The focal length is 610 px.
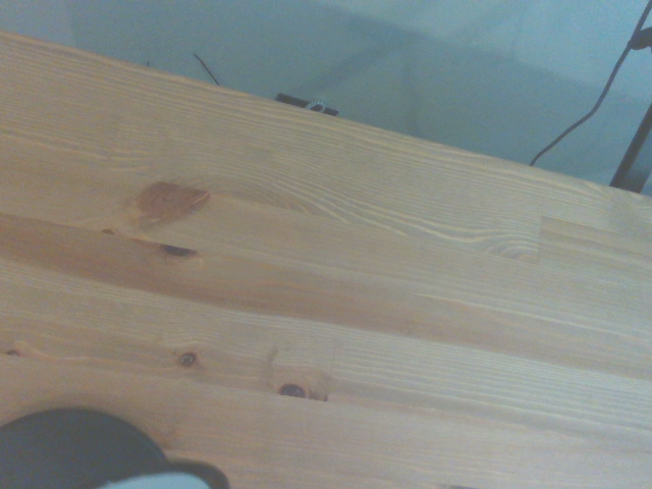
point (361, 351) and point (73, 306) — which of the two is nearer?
point (73, 306)

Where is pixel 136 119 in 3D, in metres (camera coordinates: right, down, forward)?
(-0.141, -0.100, 0.467)

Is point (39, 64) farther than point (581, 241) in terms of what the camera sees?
No

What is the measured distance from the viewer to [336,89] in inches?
41.44

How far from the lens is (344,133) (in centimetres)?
50.6

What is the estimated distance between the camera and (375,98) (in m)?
1.058

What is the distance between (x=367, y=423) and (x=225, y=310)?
0.136 metres

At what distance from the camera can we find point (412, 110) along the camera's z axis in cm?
107.5

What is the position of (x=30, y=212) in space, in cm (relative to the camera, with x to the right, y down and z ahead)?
(-20.5, -2.8, 43.6)

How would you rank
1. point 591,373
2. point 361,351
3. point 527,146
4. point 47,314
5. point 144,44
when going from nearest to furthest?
point 47,314, point 361,351, point 591,373, point 144,44, point 527,146

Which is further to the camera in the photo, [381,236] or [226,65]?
[226,65]

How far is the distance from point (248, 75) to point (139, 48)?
0.184m

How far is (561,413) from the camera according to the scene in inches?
19.92

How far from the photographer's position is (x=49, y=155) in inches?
17.58

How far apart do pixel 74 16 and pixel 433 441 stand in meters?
0.870

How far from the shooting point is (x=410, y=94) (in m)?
1.028

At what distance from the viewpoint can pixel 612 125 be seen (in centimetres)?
103.2

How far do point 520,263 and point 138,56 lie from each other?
798mm

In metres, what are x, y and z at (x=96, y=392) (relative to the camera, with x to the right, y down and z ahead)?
(-0.154, 0.096, 0.423)

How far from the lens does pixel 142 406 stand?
0.429 meters

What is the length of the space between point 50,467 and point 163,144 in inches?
9.34

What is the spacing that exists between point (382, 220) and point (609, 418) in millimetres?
250

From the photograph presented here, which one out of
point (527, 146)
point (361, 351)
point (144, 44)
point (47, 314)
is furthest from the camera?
point (527, 146)
